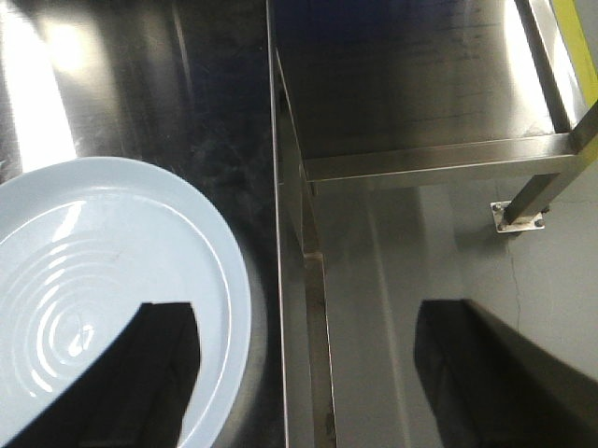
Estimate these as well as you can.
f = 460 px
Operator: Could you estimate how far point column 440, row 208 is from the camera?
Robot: 117.2 cm
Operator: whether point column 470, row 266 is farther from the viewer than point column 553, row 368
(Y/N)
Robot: Y
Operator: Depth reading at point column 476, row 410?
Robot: 7.9 cm
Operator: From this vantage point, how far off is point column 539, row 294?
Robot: 104.9 cm
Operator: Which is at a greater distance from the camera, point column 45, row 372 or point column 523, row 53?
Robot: Point column 523, row 53
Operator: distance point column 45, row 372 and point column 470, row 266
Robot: 101.7 cm
